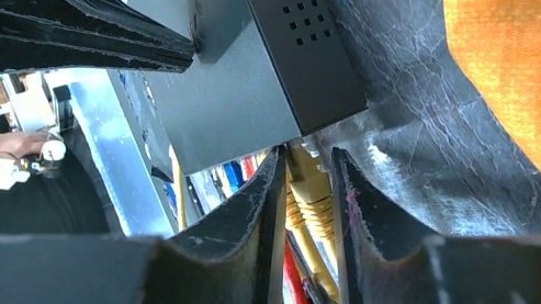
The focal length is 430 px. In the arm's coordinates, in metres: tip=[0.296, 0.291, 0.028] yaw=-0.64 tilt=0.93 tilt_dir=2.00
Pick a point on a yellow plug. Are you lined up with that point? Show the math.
Yellow plug: pixel (316, 215)
Going straight down, the gripper lands at: (310, 160)
Gap right in the picture ~ 0.008 m
Gap up in the picture ~ -0.017 m
Picture right, in the arm's axes = (cos(yaw), sin(yaw)) = (cos(-0.64), sin(-0.64)) = (0.802, -0.597)
Picture up, in the arm's axes = (-sin(yaw), cos(yaw)) = (0.597, 0.802)
Move = gap right * picture right + gap up * picture up = 0.008 * (0.802, -0.597) + (-0.017) * (0.597, 0.802) = (-0.004, -0.018) m
Target = tip + move = (0.296, 0.291) + (-0.004, -0.018) = (0.292, 0.273) m
Distance to move = sqrt((-0.004)**2 + (-0.018)**2) = 0.018 m
Lined up (within 0.02 m)? 0.018 < 0.02, so yes
